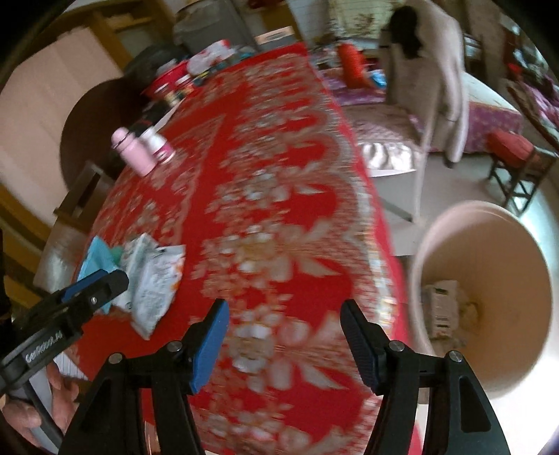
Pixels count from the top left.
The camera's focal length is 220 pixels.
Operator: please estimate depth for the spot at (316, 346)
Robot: ~6 inches
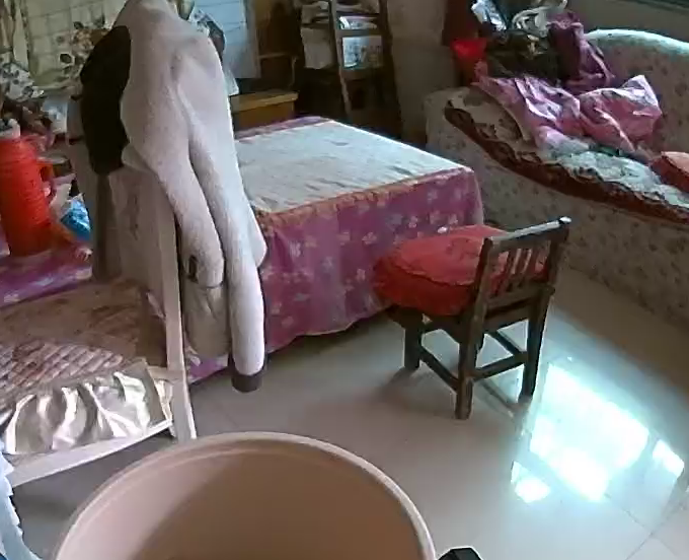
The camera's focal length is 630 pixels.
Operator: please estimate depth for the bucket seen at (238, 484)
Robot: ~19 inches
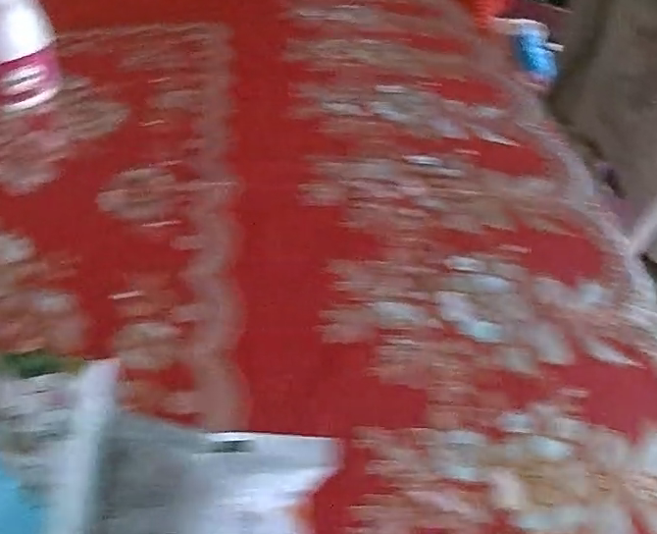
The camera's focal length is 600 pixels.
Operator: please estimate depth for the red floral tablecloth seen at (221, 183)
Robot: ~14 inches
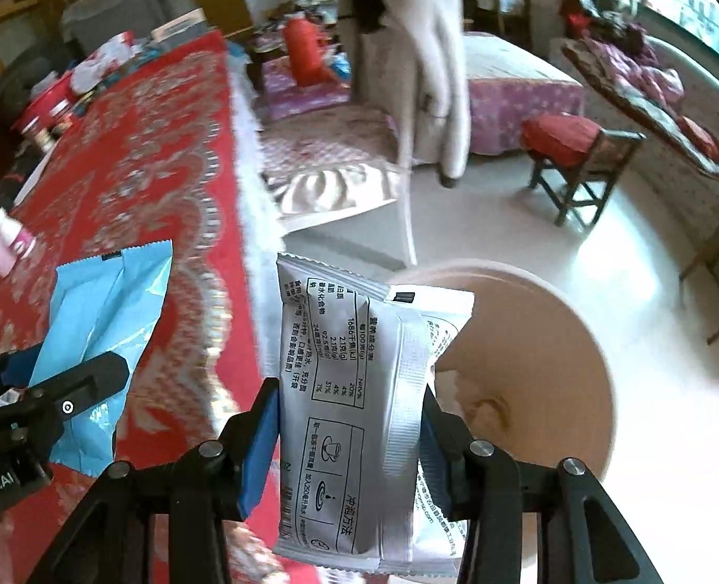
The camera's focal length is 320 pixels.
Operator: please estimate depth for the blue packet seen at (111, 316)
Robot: ~5 inches
